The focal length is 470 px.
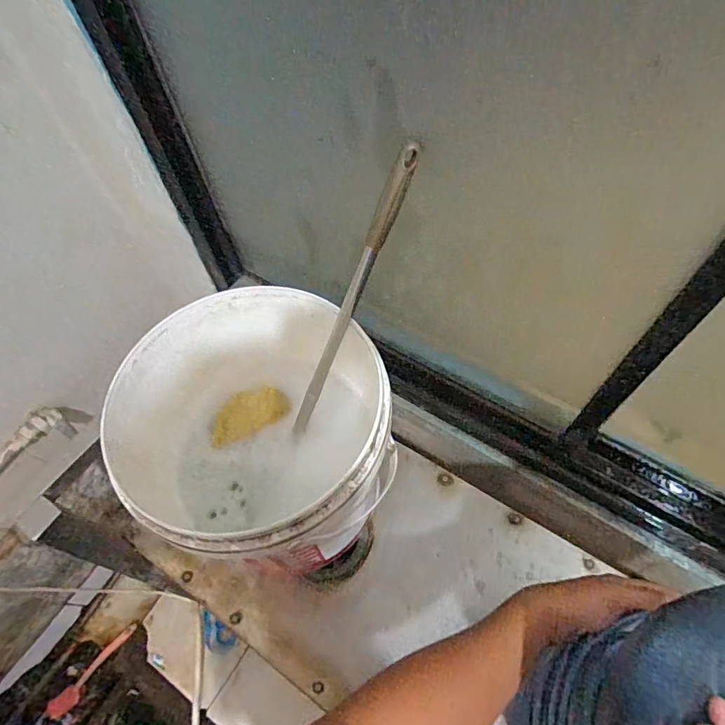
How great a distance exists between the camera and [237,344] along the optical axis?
642 millimetres

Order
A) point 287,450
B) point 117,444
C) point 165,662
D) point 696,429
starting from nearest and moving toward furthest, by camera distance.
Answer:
point 117,444
point 287,450
point 696,429
point 165,662

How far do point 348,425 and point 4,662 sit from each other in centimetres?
114.2

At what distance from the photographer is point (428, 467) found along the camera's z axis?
772 millimetres

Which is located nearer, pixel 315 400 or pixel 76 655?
pixel 315 400

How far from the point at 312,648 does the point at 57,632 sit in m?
0.974

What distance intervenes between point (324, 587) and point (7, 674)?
3.375ft

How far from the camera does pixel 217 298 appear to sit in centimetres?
59.3

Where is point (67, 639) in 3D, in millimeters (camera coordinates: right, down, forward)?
(-790, 743, 1270)

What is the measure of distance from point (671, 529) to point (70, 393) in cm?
121.3

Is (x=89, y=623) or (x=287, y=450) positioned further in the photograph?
(x=89, y=623)

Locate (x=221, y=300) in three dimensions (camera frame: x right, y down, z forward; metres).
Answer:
(-0.178, -0.078, 0.598)

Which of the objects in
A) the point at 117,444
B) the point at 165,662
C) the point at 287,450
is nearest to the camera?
the point at 117,444

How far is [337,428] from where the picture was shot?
65.8cm

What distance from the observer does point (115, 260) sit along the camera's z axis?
1.091m

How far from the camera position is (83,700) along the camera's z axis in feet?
4.139

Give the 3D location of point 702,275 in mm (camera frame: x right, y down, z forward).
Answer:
(269, -69, 374)

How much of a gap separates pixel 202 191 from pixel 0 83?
348mm

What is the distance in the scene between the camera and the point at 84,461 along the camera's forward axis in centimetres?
59.9

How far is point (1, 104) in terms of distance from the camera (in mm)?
741

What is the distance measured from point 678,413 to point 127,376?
3.140 feet

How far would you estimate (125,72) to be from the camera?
609mm

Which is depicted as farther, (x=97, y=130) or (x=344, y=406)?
(x=97, y=130)
